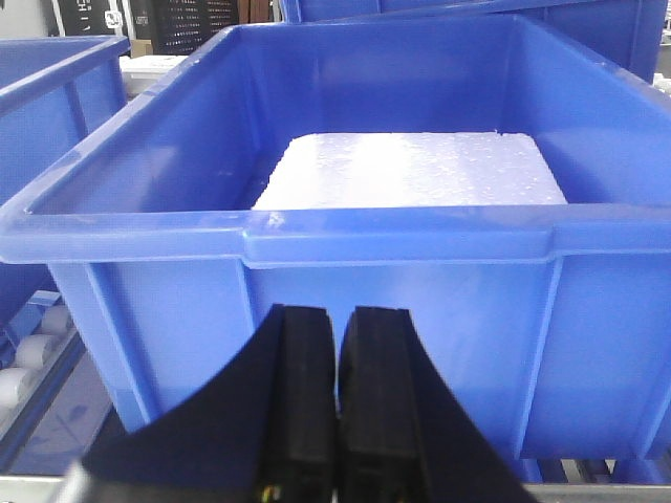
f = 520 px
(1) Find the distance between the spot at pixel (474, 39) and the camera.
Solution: 598 millimeters
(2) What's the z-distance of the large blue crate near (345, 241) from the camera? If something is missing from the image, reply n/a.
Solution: 204 millimeters
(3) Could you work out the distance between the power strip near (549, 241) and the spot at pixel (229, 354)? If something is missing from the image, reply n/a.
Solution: n/a
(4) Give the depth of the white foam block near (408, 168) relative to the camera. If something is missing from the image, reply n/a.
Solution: 460 millimeters
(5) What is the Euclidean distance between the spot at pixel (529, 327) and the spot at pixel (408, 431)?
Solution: 190 millimeters
